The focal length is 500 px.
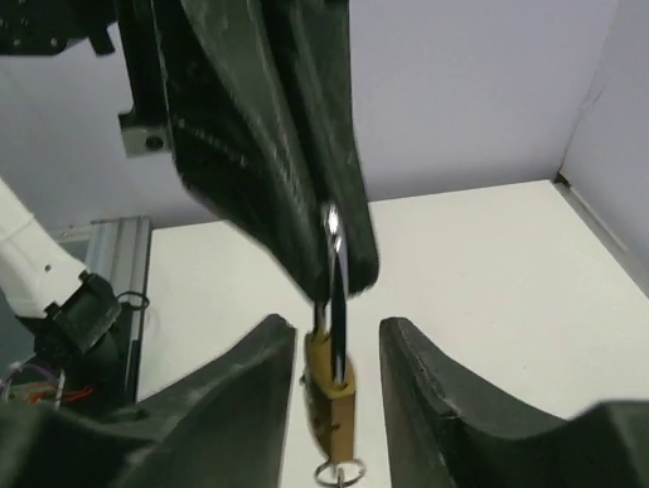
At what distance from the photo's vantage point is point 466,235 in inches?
30.71

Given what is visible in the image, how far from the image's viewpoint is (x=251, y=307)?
0.682 metres

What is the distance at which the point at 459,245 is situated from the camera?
0.763 metres

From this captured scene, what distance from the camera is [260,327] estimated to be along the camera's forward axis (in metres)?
0.128

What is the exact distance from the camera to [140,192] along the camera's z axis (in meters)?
0.796

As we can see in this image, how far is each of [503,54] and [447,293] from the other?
0.368 meters

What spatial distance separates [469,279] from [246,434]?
2.183 ft

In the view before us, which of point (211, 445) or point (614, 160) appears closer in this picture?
point (211, 445)

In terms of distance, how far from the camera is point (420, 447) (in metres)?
0.083

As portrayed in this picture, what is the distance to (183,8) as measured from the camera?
0.407 feet

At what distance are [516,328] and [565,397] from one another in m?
0.108

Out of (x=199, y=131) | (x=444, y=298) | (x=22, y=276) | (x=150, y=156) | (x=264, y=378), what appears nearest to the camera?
(x=264, y=378)

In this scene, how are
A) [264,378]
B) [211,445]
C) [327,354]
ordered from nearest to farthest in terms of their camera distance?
1. [211,445]
2. [264,378]
3. [327,354]

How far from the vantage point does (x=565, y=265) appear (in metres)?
0.727

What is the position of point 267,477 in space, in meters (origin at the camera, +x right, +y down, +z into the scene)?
(-0.013, 0.052, 0.109)

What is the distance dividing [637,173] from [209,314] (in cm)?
65.7

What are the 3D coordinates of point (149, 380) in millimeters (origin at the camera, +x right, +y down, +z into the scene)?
(-212, 165, 601)

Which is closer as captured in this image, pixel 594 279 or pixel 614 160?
pixel 594 279

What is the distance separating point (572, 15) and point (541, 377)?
521mm

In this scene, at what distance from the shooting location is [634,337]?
2.063ft

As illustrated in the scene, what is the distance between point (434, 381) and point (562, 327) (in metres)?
0.636

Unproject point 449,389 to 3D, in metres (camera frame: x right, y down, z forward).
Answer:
(0.022, 0.025, 0.085)
